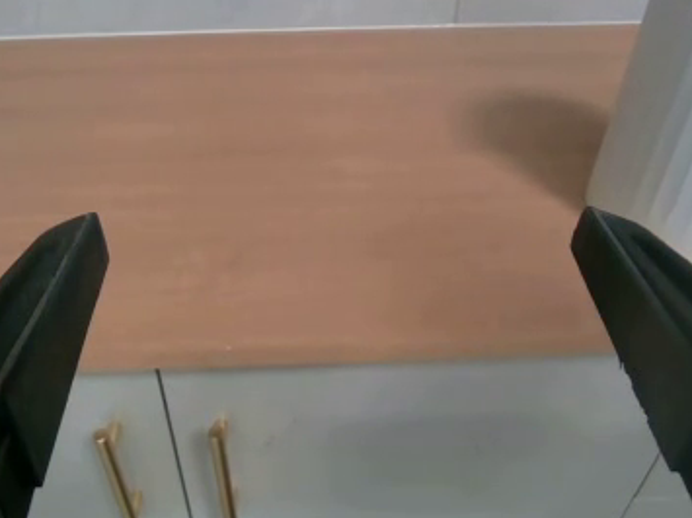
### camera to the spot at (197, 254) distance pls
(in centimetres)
46.4 centimetres.

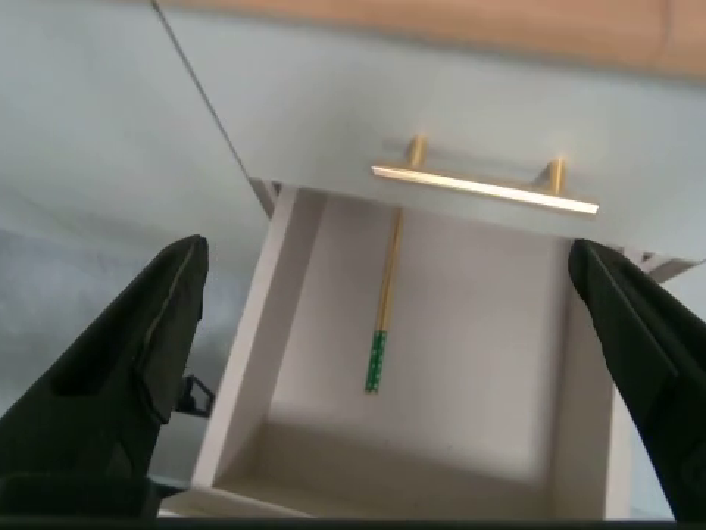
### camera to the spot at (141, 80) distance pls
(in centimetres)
29.1 centimetres.

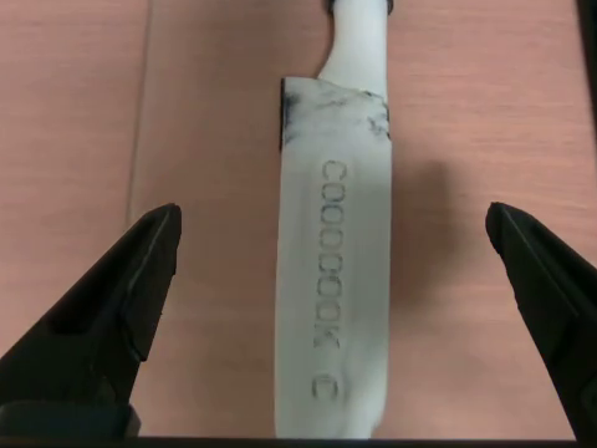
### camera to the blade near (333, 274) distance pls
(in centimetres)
15.3 centimetres.

